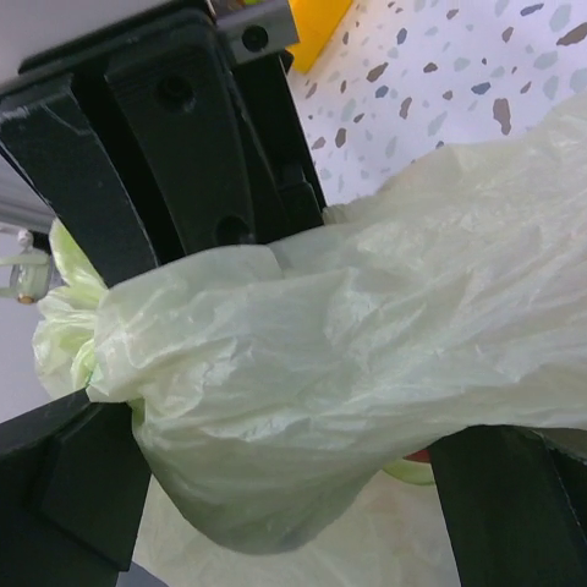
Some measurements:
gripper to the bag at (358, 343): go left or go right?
right
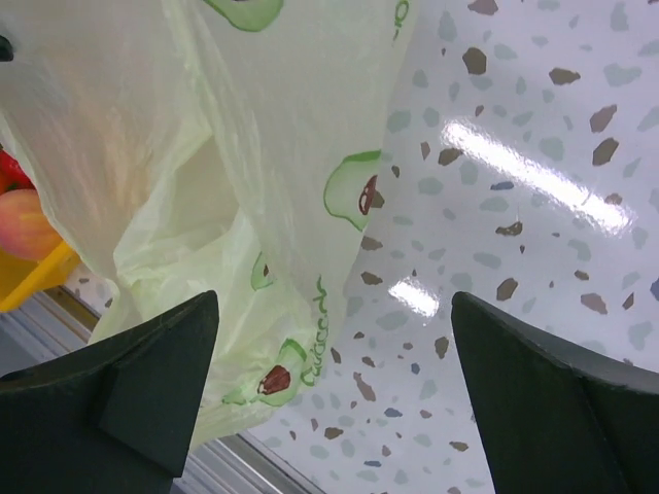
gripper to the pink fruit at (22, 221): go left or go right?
left
